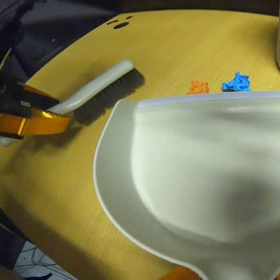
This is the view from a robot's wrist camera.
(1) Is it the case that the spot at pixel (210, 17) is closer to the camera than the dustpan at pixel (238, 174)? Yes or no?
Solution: no
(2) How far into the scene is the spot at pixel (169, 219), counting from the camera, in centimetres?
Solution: around 16 cm
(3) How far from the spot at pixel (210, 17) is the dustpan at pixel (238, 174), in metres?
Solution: around 0.60 m
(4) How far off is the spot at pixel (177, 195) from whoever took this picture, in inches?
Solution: around 7 in
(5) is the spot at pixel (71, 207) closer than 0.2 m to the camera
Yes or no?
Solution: no
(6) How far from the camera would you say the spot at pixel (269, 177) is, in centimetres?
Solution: around 14 cm
